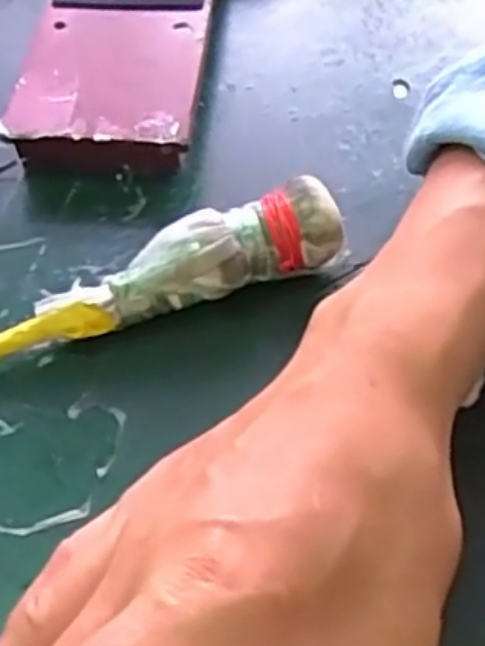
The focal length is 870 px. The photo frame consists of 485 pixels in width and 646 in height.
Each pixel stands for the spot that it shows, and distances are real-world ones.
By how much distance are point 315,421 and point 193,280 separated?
0.097m

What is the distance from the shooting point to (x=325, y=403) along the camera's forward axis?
25.1cm

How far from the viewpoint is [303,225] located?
0.326 metres

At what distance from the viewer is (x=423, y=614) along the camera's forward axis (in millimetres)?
242

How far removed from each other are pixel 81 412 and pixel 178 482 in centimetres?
7.9

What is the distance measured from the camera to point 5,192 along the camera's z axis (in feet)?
1.257

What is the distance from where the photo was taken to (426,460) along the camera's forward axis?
0.809 feet

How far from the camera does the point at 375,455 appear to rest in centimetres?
24.2

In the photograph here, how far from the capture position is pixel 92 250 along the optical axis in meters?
0.364

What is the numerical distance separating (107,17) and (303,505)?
27.8 cm

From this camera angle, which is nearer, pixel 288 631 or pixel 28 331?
pixel 288 631

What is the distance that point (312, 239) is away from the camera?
32.8cm

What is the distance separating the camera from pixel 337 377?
0.836ft

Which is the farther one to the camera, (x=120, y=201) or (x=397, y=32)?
(x=397, y=32)

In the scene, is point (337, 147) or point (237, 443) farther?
point (337, 147)

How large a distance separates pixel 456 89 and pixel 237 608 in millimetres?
201

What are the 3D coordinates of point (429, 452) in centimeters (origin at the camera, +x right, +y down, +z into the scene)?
(5.2, 3.6, 24.7)

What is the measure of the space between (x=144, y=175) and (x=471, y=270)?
0.174 m

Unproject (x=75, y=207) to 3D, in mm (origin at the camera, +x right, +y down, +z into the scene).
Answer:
(-74, -51, 380)

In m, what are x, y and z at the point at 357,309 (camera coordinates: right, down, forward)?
(0.036, -0.004, 0.271)

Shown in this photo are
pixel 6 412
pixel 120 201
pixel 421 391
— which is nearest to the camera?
pixel 421 391

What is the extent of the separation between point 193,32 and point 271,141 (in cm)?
6.7

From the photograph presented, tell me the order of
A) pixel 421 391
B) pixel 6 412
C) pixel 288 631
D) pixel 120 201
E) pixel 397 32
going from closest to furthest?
pixel 288 631 → pixel 421 391 → pixel 6 412 → pixel 120 201 → pixel 397 32
